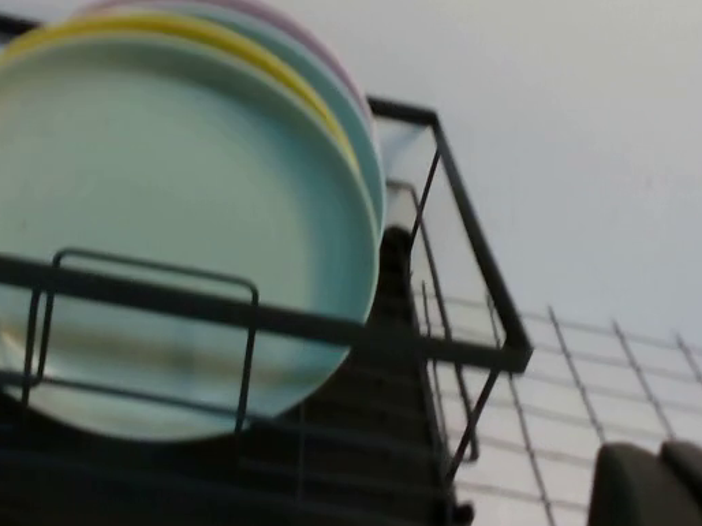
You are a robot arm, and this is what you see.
can see the mint-green plate: YES
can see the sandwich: NO
